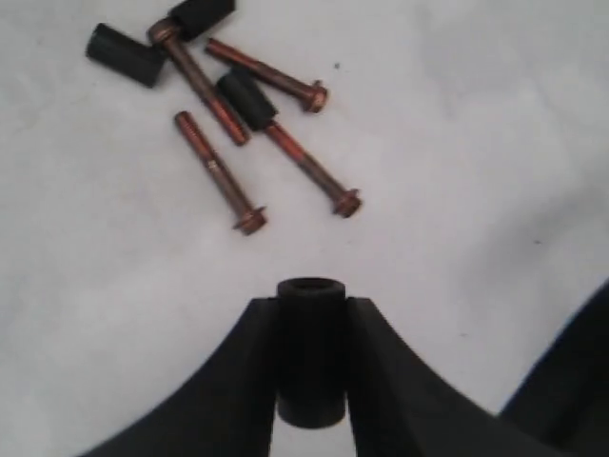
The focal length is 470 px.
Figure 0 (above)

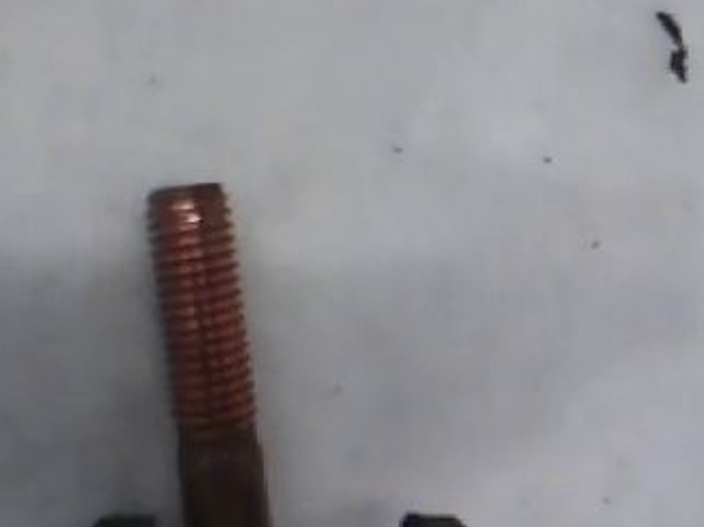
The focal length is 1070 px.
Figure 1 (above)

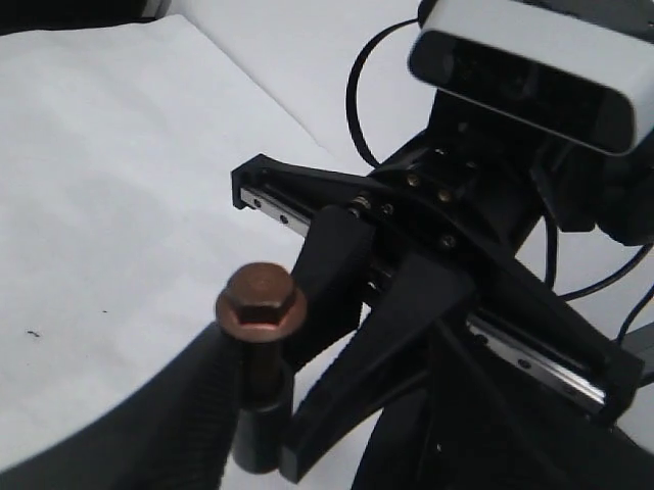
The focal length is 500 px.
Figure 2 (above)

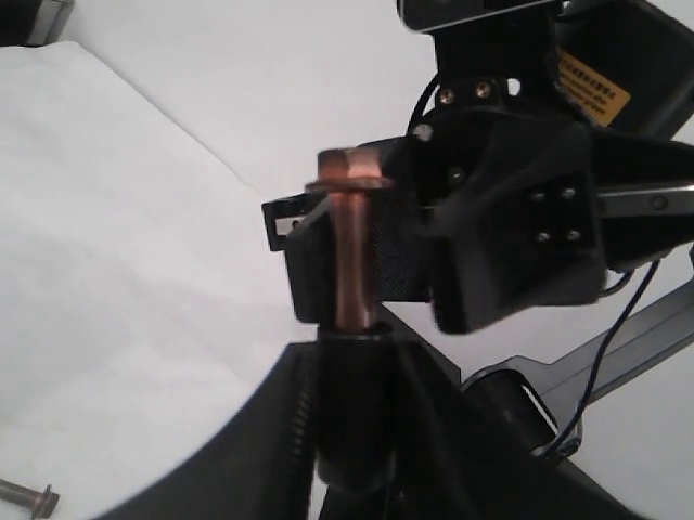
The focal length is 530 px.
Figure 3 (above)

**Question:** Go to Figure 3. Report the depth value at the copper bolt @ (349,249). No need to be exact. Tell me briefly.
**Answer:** Approximately 11 cm.

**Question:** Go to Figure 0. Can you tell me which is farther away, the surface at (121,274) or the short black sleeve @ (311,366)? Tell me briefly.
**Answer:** The surface at (121,274).

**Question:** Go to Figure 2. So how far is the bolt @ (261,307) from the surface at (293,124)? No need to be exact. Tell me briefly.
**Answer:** Roughly 75 cm in a straight line.

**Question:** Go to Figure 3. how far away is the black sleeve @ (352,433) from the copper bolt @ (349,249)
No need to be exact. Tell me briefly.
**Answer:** Roughly 4 cm.

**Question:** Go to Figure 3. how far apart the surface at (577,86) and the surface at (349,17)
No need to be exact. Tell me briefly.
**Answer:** That's roughly 62 cm.

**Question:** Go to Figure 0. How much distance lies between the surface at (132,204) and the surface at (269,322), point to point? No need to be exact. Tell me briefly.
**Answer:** That's roughly 16 cm.

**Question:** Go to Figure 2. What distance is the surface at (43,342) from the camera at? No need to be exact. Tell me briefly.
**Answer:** Its depth is about 38 cm.

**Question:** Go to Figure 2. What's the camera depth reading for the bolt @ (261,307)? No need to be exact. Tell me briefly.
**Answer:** It's about 10 cm away.

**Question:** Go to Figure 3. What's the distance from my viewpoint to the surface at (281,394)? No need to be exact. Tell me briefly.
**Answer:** That's 9 cm.

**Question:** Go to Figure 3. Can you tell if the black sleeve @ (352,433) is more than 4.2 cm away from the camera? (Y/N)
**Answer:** Y.

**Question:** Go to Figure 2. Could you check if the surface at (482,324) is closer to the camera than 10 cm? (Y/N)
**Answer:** N.

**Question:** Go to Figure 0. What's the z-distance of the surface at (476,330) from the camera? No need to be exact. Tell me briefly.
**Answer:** 32 cm or so.

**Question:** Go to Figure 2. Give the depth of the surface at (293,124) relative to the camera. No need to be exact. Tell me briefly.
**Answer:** That's 83 cm.

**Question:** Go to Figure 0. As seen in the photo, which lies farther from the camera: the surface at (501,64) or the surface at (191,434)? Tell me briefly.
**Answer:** The surface at (501,64).

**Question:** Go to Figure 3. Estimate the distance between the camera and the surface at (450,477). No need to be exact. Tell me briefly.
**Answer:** 7 cm, roughly.

